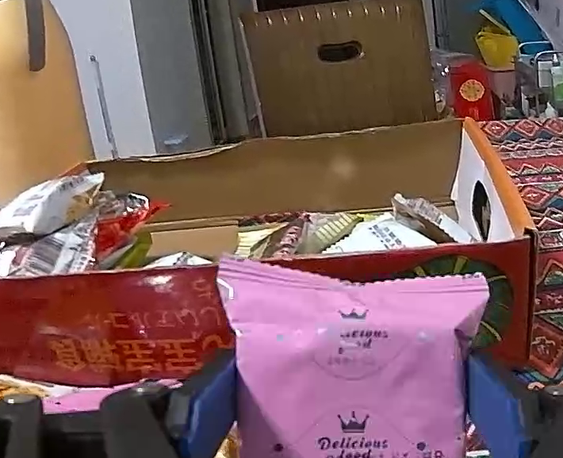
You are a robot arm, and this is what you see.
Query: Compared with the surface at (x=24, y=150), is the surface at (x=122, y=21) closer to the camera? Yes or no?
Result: no
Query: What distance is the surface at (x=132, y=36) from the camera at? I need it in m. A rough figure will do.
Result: The surface at (x=132, y=36) is at a depth of 2.75 m.
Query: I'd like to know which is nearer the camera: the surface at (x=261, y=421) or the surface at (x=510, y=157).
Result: In the depth comparison of the surface at (x=261, y=421) and the surface at (x=510, y=157), the closer one is the surface at (x=261, y=421).
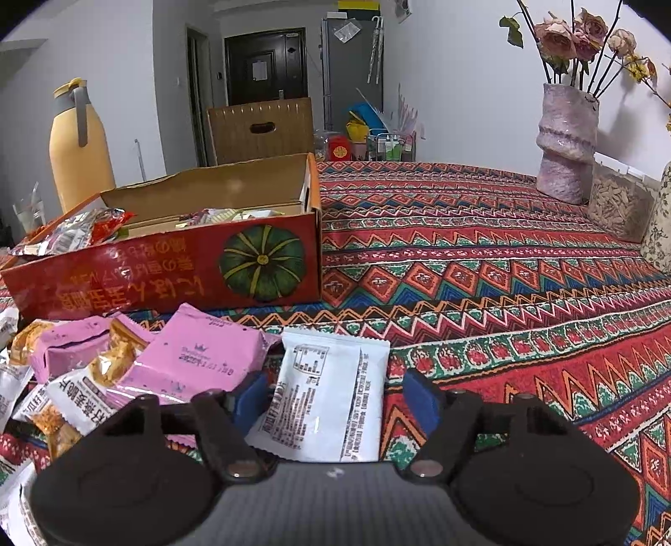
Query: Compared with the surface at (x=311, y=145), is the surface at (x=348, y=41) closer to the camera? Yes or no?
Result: no
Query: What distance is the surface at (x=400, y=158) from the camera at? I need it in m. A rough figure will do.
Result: The surface at (x=400, y=158) is at a depth of 1.79 m.
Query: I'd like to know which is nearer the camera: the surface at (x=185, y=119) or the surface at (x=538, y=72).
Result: In the depth comparison of the surface at (x=185, y=119) and the surface at (x=538, y=72), the closer one is the surface at (x=538, y=72).
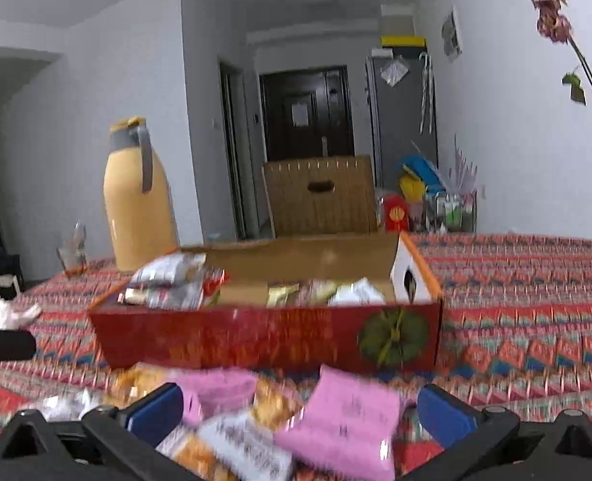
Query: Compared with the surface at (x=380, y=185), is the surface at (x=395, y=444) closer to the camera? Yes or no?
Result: yes
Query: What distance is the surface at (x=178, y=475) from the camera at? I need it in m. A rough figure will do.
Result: The surface at (x=178, y=475) is at a depth of 0.05 m.
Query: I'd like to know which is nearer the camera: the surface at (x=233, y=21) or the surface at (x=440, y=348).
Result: In the depth comparison of the surface at (x=233, y=21) and the surface at (x=440, y=348), the closer one is the surface at (x=440, y=348).
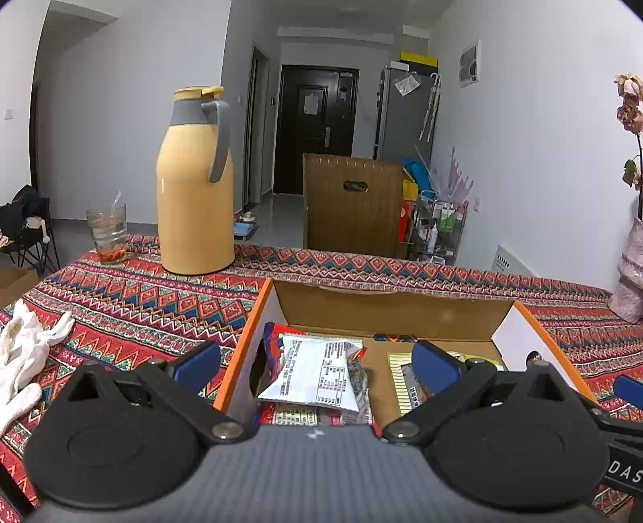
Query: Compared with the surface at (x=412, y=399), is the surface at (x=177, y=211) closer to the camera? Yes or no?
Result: no
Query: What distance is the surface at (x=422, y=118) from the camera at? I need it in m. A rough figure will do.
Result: The surface at (x=422, y=118) is at a depth of 2.57 m.
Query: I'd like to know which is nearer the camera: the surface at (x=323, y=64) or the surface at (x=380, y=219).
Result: In the depth comparison of the surface at (x=323, y=64) and the surface at (x=380, y=219), the closer one is the surface at (x=380, y=219).
